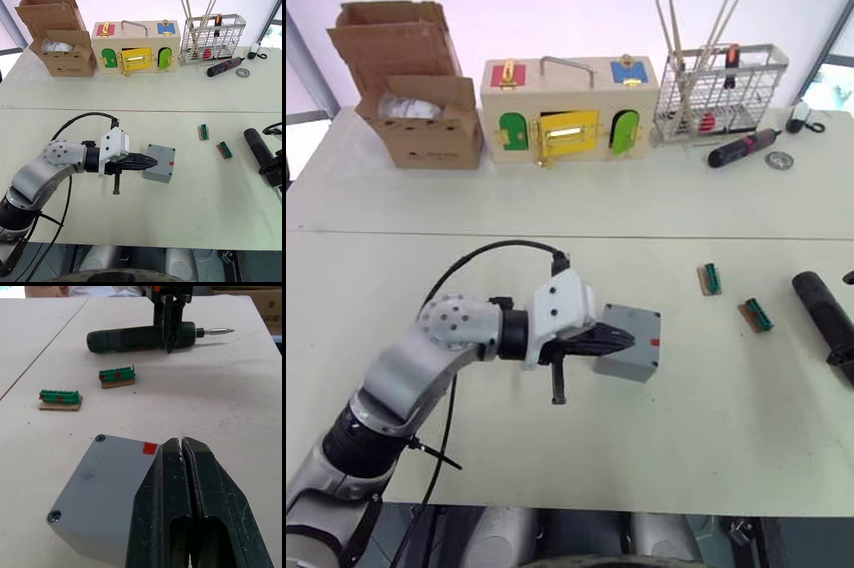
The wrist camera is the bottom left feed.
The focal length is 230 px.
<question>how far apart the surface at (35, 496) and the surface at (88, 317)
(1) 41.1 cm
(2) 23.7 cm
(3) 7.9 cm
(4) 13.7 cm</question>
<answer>1</answer>
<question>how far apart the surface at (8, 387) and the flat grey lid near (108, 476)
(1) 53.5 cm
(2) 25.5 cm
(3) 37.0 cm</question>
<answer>2</answer>
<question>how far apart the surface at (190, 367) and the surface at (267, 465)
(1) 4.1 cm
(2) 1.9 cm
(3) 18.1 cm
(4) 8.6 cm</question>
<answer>3</answer>
